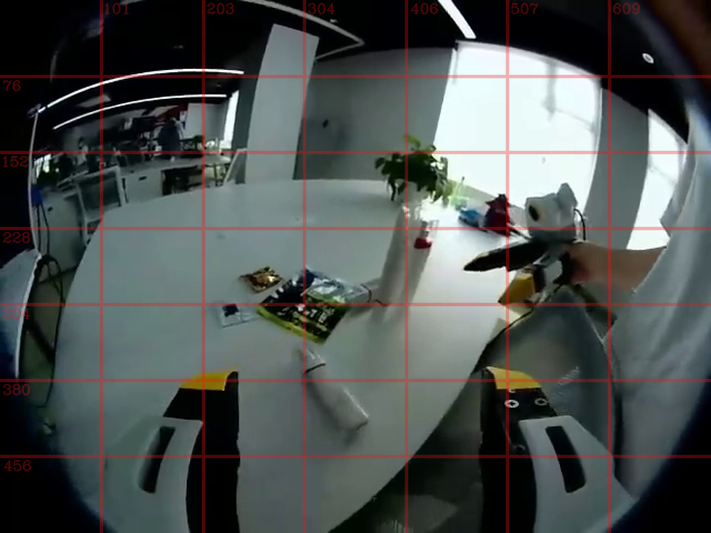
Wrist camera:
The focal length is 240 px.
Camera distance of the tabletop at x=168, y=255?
0.398m

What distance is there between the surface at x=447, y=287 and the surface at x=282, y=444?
0.448m

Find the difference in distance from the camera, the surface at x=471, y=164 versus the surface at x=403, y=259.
1.877m

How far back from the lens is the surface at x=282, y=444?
0.173m

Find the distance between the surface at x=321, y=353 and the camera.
0.292m

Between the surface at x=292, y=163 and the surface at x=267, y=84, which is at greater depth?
The surface at x=292, y=163

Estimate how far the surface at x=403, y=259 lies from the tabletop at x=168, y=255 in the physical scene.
0.496m

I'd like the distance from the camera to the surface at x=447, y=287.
0.506m

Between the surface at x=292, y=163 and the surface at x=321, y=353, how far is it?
3.190m

